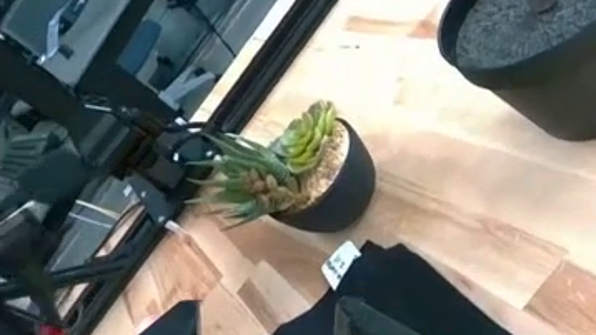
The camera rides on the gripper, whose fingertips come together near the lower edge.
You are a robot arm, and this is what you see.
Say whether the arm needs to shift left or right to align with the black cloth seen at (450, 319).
Right, I think.
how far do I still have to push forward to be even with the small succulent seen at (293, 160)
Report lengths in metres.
Something like 0.347 m.
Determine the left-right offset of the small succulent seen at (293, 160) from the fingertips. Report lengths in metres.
That's 0.047 m right.
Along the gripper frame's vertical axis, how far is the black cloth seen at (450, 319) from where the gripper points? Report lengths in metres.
It's 0.119 m down in the gripper's frame.
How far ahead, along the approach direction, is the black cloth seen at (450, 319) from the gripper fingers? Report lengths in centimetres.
That'd be 20.7 cm.
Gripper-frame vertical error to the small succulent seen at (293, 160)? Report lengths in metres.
It's 0.050 m down.
